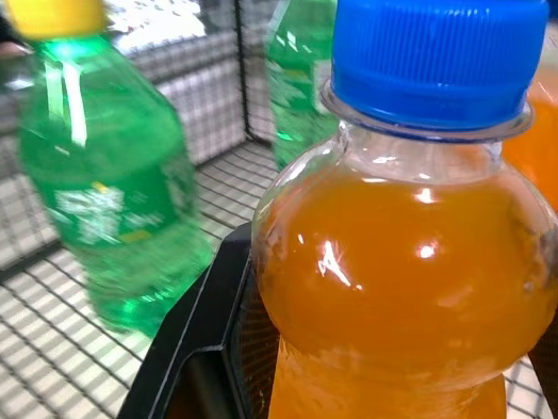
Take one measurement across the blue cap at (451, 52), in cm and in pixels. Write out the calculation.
True size ≈ 2.9 cm
Edge pixels: (333, 36), (537, 64)
Apparent size = √((537 - 333)² + (64 - 36)²) = 206 px
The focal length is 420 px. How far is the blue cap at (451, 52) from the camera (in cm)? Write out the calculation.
Distance from the camera = focal length × true size / apparent size = 420 × 2.9 / 206 = 5.9 cm
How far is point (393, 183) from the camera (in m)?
0.066
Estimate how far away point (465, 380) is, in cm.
6.7
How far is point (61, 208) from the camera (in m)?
0.158
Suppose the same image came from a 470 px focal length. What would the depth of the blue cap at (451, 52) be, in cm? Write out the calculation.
Distance from the camera = focal length × true size / apparent size = 470 × 2.9 / 206 = 6.6 cm
